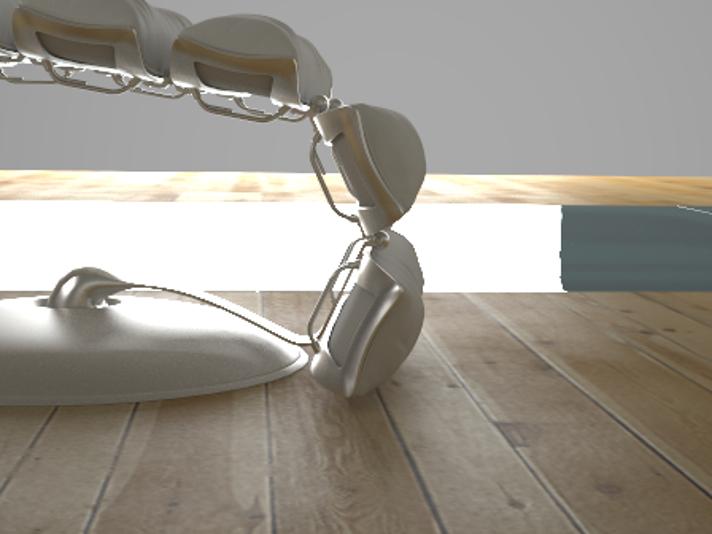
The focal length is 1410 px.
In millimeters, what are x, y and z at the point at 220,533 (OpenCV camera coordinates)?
(-93, 181, 996)

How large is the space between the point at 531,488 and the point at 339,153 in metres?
0.44

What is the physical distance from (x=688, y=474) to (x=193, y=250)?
78.1 inches

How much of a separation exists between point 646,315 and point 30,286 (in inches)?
39.6

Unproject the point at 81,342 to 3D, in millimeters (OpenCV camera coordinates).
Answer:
(-287, 77, 1504)

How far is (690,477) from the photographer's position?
3.79ft

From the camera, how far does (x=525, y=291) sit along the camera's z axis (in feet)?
7.79

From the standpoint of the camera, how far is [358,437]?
1.29m

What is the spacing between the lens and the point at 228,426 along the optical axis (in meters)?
1.33

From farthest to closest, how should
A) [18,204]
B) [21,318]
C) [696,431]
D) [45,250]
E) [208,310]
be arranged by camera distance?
[18,204] → [45,250] → [208,310] → [21,318] → [696,431]

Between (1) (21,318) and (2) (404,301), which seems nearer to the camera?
(2) (404,301)

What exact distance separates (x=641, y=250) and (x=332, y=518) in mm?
2227

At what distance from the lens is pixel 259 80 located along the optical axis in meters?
1.39

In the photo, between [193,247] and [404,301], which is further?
[193,247]

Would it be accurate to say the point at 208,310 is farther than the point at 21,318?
Yes

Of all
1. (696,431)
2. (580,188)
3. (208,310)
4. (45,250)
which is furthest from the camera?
(580,188)

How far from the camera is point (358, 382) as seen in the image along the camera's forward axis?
139cm

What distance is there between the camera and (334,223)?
12.7 feet

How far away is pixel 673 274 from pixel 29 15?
1612mm

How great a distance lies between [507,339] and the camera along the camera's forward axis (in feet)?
6.11

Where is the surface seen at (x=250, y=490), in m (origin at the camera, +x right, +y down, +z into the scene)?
(-0.08, 0.17, 1.11)

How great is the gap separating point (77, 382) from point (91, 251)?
5.15ft

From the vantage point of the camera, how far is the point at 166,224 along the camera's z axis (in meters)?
3.74
